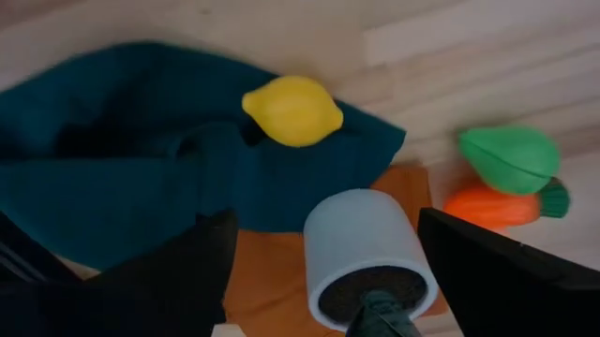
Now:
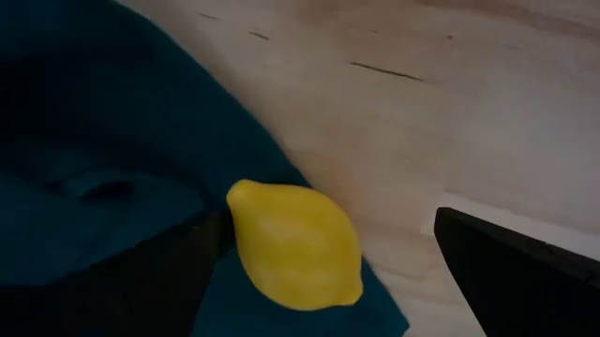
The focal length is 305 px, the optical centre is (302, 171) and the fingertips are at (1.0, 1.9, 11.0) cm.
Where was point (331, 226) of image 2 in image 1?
[307, 89]
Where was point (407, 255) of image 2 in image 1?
[372, 85]
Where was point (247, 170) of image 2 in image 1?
[244, 89]
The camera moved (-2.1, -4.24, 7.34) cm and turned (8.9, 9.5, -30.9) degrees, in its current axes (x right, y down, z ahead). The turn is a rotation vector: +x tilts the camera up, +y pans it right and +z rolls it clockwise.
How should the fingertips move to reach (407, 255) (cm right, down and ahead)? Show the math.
Match in image 1: (372, 85)
Lens distortion: small
Without the rotation = (372, 85) rotated by (-8.9, -9.5, 30.9) degrees = (342, 166)
Shift in y = 166 - 255 = -89 px
Pixels from centre = 166 - 171 = -5 px
Depth = (focal length × move down - pixels from centre × move ahead) / shift = (305 × (-4.24) - (-5) × 7.34) / (-89) = (-1293.2 - (-36.7)) / (-89) = -1256.5 / (-89) = 14.1 cm
Right of the camera = (x - centre x) × depth / focal length = (407 - 302) × 14.1 / 305 = 4.9 cm
Down from the camera = (y - centre y) × depth / focal length = (255 - 171) × 14.1 / 305 = 3.9 cm
Offset = (right, down, depth) - fingertips = (4.9, 3.9, 14.1) - (1.0, 1.9, 11.0) = (3.9, 2.0, 3.1) cm
If I closed now, would that point be between the fingertips? no
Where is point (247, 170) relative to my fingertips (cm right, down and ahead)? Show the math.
Match in image 1: (244, 89)
Lens distortion: small
Without the rotation = (244, 89) rotated by (-8.9, -9.5, 30.9) degrees = (234, 103)
Shift in y = 103 - 170 = -67 px
Pixels from centre = 103 - 171 = -68 px
Depth = (focal length × move down - pixels from centre × move ahead) / shift = (305 × (-4.24) - (-68) × 7.34) / (-67) = (-1293.2 - (-499.12)) / (-67) = -794.08 / (-67) = 11.9 cm
Right of the camera = (x - centre x) × depth / focal length = (247 - 302) × 11.9 / 305 = -2.1 cm
Down from the camera = (y - centre y) × depth / focal length = (170 - 171) × 11.9 / 305 = 0.0 cm
Offset = (right, down, depth) - fingertips = (-2.1, 0.0, 11.9) - (1.0, 1.9, 11.0) = (-3.1, -1.9, 0.9) cm
If I closed now, would that point be between the fingertips? maybe
